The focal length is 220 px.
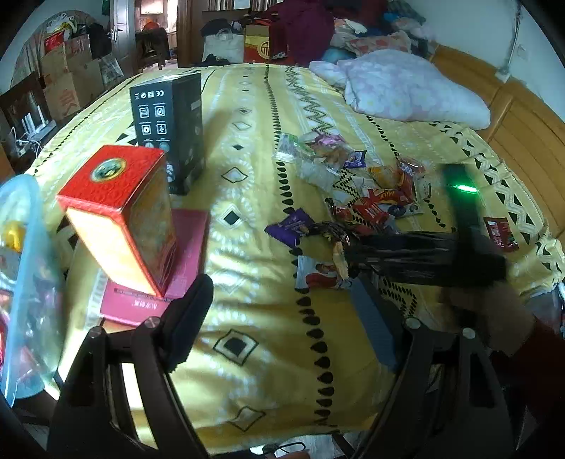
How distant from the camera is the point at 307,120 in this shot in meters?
0.57

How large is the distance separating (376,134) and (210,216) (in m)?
0.54

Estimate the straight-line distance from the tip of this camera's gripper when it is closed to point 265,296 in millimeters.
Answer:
129

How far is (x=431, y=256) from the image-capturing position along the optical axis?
147 mm

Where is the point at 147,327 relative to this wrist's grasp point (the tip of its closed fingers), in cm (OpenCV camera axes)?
(-5.3, 0.7, -6.2)

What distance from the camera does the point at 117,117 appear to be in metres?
0.48

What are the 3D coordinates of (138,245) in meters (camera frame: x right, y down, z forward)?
(-0.107, 0.016, 0.139)

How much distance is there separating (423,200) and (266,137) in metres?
0.39

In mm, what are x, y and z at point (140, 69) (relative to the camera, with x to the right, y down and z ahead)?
(-2028, -2275, 2068)

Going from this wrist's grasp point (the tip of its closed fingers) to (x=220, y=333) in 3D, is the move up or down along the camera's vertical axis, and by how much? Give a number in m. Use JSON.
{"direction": "down", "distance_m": 0.084}

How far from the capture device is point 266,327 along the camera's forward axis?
221 mm

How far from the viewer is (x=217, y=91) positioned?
0.64m

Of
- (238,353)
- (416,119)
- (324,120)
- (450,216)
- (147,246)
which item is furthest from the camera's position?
(416,119)

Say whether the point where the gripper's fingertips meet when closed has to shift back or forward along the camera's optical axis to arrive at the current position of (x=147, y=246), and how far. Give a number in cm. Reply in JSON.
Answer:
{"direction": "forward", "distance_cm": 2.6}

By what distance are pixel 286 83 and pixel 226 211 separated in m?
0.75

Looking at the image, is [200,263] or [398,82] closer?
[200,263]

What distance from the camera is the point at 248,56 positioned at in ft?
4.26

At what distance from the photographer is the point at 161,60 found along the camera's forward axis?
245.0 centimetres

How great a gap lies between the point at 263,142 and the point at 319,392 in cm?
46.7

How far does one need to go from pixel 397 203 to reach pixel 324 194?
0.14 metres

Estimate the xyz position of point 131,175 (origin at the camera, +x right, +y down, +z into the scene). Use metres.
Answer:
(-0.106, -0.036, 0.127)

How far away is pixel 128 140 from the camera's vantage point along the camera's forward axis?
0.41m

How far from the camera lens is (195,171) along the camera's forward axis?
347 mm

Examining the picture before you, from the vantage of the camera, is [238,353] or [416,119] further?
[416,119]

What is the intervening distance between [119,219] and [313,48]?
1.70m

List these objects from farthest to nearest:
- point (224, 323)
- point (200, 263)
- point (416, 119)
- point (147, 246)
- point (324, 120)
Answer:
point (416, 119) → point (324, 120) → point (200, 263) → point (224, 323) → point (147, 246)

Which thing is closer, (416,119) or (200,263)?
(200,263)
